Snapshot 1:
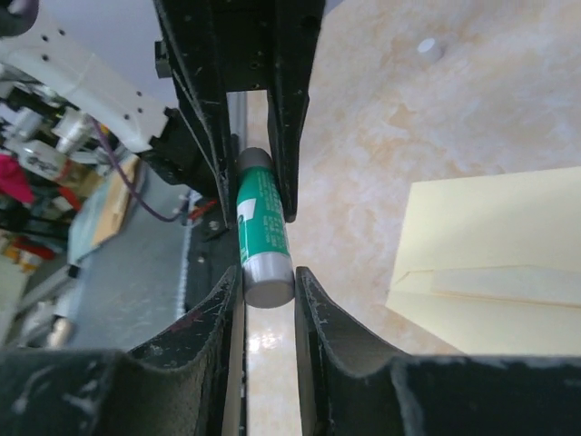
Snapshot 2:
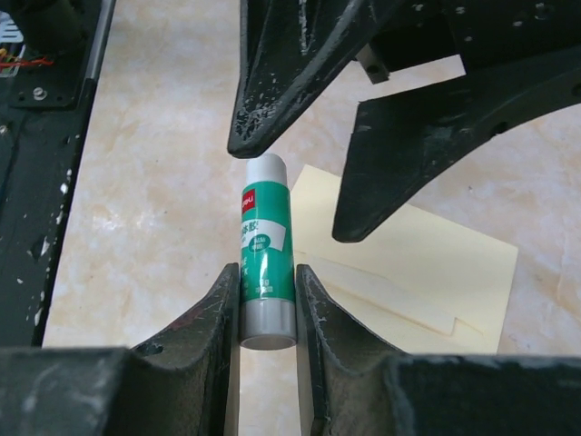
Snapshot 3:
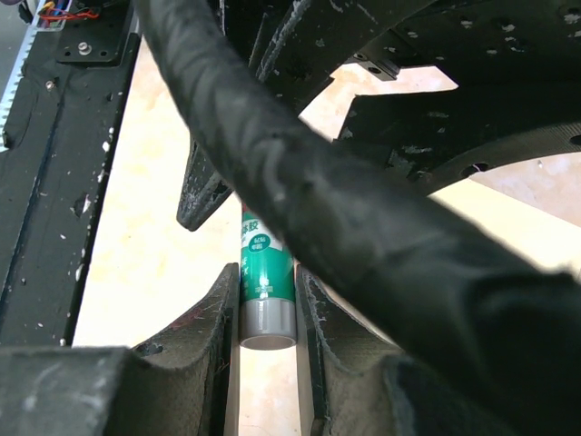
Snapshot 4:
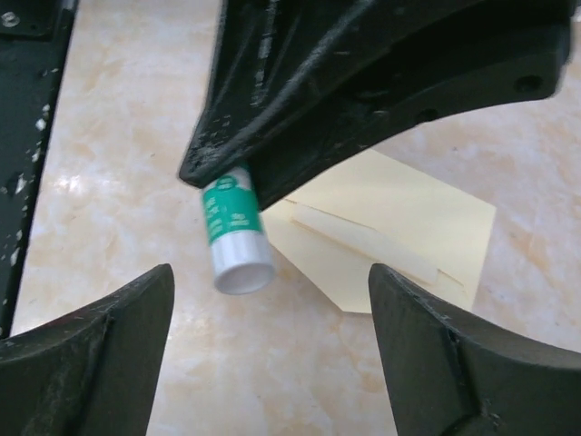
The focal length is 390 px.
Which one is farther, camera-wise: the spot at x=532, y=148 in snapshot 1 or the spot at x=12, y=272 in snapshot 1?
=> the spot at x=12, y=272 in snapshot 1
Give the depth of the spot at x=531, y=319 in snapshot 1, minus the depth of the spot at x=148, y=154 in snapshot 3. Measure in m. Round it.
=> -0.10 m
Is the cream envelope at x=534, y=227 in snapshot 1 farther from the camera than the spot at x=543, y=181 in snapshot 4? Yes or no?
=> no
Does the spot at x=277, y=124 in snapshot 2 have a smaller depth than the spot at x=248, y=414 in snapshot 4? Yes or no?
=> yes
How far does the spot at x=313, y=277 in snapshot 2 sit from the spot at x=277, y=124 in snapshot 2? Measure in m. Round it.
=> about 0.05 m
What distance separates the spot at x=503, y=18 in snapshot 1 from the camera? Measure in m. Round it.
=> about 0.42 m
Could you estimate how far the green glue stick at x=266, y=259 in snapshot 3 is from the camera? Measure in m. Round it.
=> about 0.13 m
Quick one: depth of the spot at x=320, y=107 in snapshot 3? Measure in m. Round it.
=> about 0.39 m
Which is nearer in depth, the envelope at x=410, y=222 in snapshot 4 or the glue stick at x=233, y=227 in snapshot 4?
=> the glue stick
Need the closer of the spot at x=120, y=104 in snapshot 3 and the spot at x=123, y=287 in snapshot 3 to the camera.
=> the spot at x=123, y=287 in snapshot 3
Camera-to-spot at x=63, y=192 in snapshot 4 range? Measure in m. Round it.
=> about 0.33 m
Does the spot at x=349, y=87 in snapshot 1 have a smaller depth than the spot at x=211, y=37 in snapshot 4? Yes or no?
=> no
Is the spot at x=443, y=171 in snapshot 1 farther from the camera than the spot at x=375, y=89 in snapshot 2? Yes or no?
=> no
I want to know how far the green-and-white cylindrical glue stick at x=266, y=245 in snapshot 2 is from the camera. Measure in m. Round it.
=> about 0.14 m
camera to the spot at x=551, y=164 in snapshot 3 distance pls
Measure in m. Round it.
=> about 0.35 m
